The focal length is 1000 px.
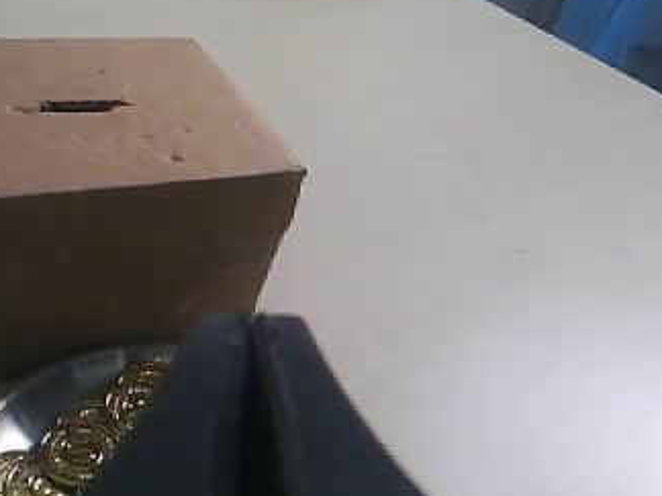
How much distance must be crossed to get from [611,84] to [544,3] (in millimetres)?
674

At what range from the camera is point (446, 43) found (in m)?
0.934

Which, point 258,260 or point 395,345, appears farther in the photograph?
point 395,345

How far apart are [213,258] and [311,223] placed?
0.156m

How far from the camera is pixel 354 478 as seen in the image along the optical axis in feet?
0.277

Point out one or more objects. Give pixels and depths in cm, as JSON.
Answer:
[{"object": "desk", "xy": [517, 250], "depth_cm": 67.0}, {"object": "box", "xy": [37, 196], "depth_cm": 39.6}]

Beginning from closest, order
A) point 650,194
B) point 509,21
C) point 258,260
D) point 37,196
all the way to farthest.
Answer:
point 37,196
point 258,260
point 650,194
point 509,21

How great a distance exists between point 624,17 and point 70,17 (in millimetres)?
930

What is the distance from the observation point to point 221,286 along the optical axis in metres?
0.494

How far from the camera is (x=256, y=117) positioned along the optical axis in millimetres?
497

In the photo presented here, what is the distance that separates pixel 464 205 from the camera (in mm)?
700

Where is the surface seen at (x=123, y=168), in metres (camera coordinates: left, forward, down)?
(0.089, 0.427, -0.034)

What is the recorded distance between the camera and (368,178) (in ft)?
2.269

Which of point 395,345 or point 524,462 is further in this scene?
point 395,345

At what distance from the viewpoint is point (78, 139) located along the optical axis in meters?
0.435

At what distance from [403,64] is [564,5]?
74.6 centimetres

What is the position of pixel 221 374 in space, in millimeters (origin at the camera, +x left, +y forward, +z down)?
(11, 100, 12)

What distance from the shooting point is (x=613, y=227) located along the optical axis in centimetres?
73.3
